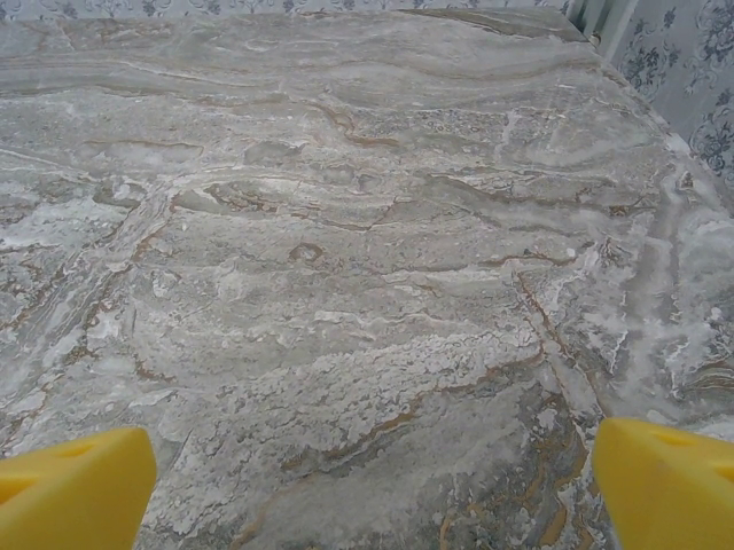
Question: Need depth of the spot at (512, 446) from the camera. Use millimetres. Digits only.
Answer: 154

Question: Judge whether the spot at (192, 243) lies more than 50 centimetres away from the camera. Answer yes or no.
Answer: no

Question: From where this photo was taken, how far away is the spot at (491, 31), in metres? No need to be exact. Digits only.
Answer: 0.36

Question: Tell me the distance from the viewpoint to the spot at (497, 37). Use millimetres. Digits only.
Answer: 352

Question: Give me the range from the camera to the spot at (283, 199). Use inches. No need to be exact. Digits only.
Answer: 9

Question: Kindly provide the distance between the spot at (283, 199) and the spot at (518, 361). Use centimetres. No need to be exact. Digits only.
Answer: 14

